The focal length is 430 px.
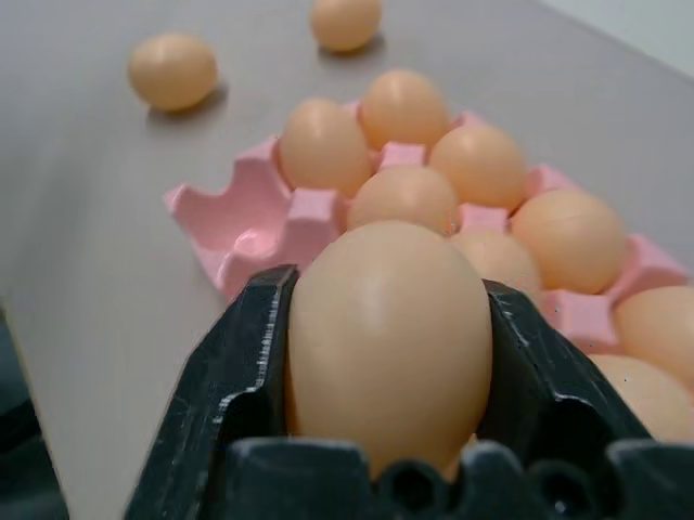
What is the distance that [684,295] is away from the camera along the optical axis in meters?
0.138

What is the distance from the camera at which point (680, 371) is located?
0.407 feet

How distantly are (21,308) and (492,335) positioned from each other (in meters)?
0.190

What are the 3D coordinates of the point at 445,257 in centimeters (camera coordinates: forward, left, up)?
(7.6, -1.9, 0.0)

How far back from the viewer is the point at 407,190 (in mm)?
160

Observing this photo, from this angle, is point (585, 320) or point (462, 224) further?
point (462, 224)

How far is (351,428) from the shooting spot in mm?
64

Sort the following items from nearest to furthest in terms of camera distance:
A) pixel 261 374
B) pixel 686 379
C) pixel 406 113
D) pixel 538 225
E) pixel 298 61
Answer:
1. pixel 261 374
2. pixel 686 379
3. pixel 538 225
4. pixel 406 113
5. pixel 298 61

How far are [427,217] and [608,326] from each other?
0.222 feet

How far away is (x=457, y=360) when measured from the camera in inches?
2.67

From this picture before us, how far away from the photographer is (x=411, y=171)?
16.6 cm

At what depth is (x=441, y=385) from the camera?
6.6 centimetres

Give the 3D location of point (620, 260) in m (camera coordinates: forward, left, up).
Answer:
(0.150, -0.099, 0.000)

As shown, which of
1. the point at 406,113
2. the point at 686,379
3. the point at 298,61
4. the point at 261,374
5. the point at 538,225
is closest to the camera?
the point at 261,374

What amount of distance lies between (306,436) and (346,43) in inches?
10.82

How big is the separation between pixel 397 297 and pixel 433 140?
14.7 cm

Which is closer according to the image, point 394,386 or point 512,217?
point 394,386

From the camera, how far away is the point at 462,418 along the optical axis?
6.9cm

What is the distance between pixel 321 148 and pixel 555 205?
0.309ft

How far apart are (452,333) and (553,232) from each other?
0.103m

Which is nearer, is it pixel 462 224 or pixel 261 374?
pixel 261 374

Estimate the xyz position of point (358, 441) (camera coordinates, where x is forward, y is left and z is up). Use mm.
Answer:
(64, -3, -27)

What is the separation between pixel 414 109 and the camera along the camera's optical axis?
0.641 ft
